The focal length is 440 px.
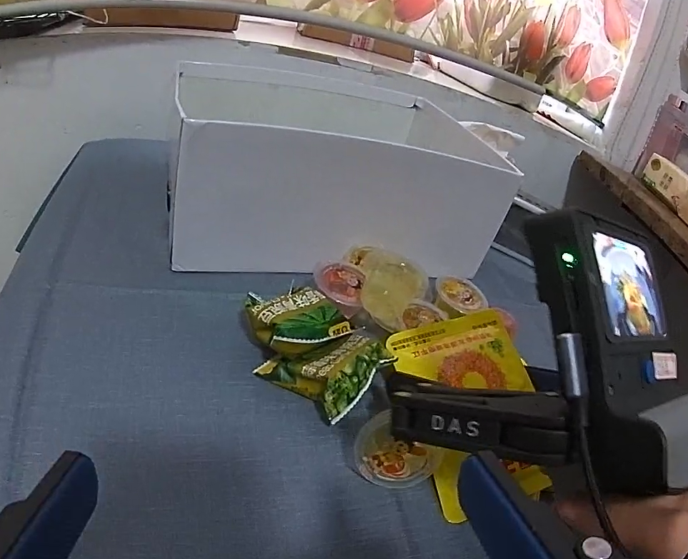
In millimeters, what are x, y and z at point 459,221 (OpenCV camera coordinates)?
(102, -51, 373)

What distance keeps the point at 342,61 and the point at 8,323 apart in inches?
21.52

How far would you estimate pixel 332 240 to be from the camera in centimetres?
34.3

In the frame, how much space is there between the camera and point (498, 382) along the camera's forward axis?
0.263 m

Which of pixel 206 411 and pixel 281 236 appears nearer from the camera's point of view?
pixel 206 411

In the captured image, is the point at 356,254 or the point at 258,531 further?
the point at 356,254

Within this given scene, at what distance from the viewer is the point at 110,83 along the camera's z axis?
0.507 m

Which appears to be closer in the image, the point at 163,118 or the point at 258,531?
the point at 258,531

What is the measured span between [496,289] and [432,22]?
430 mm

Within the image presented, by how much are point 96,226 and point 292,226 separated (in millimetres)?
171

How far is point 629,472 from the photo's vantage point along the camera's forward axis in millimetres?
119

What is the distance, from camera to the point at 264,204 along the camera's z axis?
30.3 cm

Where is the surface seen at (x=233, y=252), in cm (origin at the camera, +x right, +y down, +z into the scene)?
(-8.2, -2.1, 32.1)

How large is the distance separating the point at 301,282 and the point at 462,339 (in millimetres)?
135

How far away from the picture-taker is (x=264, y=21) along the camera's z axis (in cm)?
77.9

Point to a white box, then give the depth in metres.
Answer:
(331,205), 0.321 metres

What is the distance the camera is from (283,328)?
0.255 metres

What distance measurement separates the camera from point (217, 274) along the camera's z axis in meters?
0.325

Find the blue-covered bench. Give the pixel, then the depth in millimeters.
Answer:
(161,405), 221 millimeters
